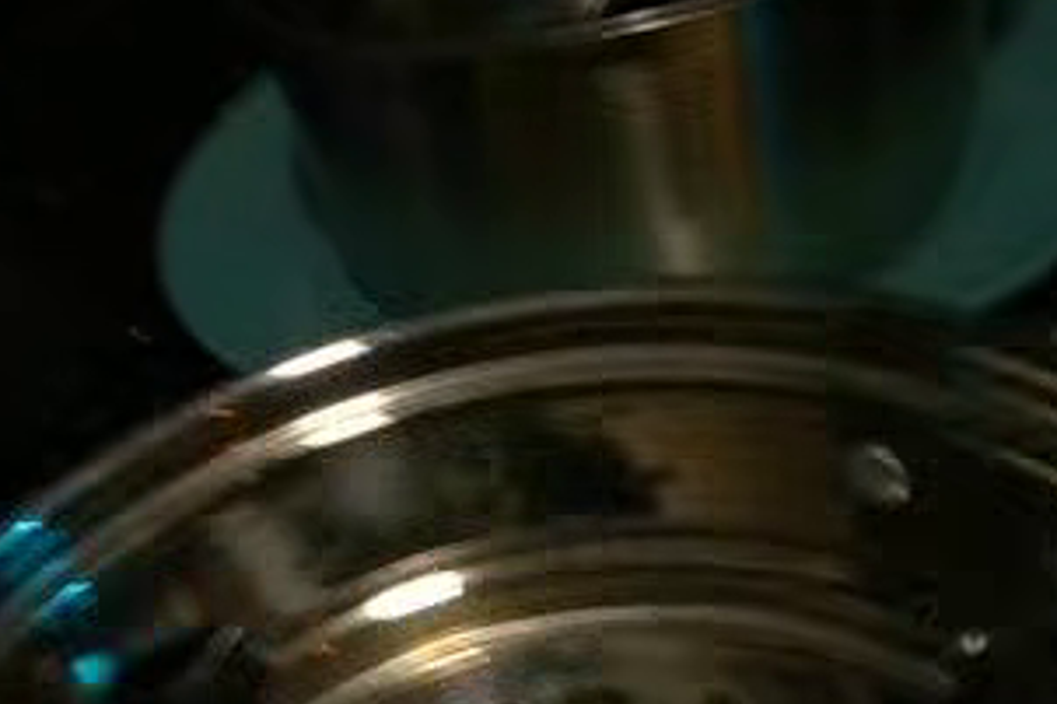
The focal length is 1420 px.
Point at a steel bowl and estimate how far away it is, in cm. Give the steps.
Pixel: (509, 138)
Edge pixels: (272, 55), (980, 4)
Apparent span = √((980 − 272)² + (55 − 4)²) = 710 px
True span ≈ 13.6 cm
Depth = focal length × true span / apparent span = 1420 × 13.6 / 710 = 27.2 cm
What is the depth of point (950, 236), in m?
0.275
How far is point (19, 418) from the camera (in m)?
0.316
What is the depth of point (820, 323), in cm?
19.3
